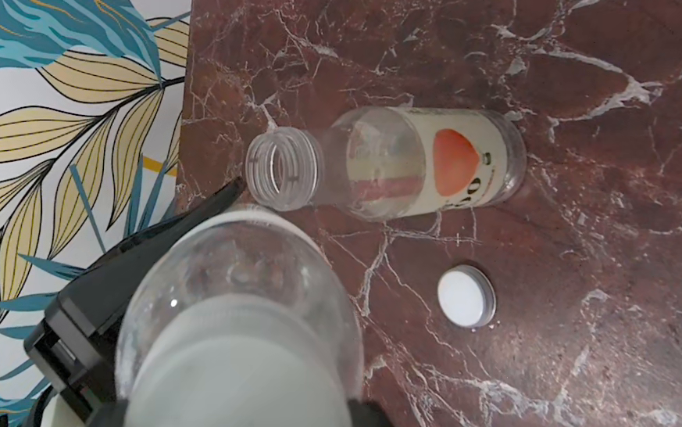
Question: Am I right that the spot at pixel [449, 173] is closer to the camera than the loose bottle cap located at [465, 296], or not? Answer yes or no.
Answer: yes

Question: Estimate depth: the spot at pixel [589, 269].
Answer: about 370 mm

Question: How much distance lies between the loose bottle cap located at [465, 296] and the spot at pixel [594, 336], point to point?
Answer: about 82 mm

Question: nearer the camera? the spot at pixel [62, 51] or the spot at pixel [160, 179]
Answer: the spot at pixel [62, 51]

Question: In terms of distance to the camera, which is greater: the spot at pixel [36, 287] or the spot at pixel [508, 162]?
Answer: the spot at pixel [36, 287]

